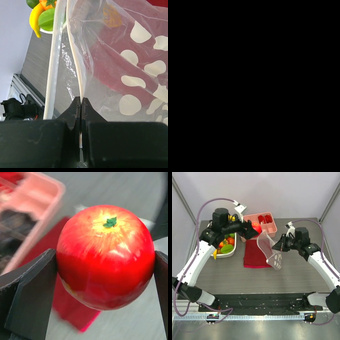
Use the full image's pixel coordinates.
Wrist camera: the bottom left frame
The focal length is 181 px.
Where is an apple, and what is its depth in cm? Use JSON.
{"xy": [105, 256], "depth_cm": 10.9}
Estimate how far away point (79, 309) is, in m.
0.433
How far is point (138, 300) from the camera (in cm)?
50.1
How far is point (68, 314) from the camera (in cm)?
42.7
